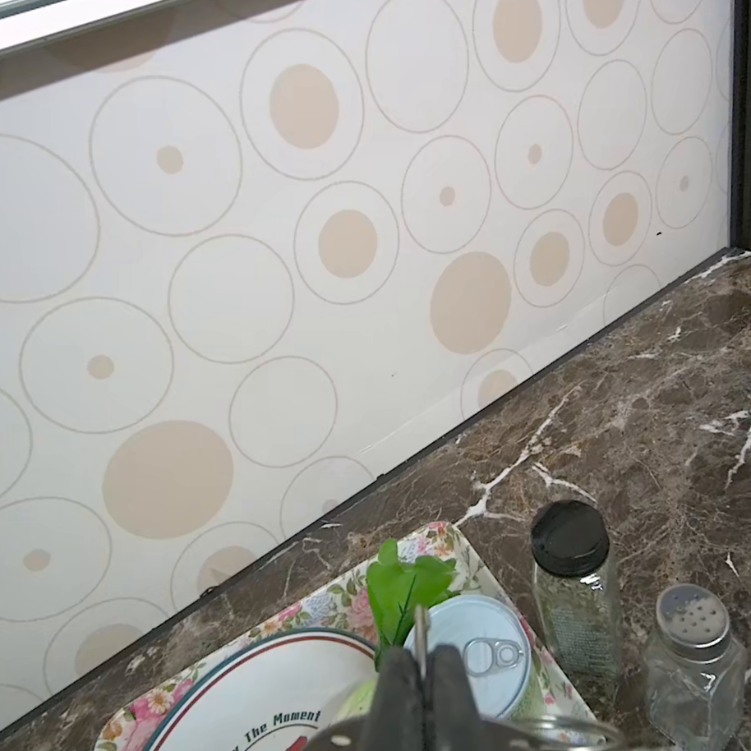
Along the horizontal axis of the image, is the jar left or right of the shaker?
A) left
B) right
A
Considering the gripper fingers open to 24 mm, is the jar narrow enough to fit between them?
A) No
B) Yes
A
